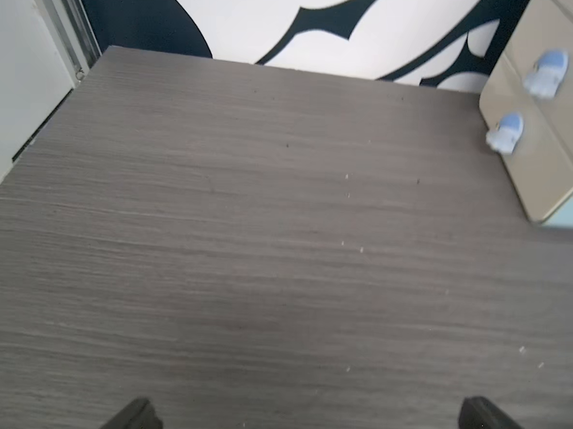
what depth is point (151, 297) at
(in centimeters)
21.3cm.
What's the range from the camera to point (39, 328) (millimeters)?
198mm.
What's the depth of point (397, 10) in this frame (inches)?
14.8in.
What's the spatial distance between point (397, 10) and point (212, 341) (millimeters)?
380mm.
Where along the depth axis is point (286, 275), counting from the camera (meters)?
0.228m.
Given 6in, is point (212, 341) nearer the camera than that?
No.
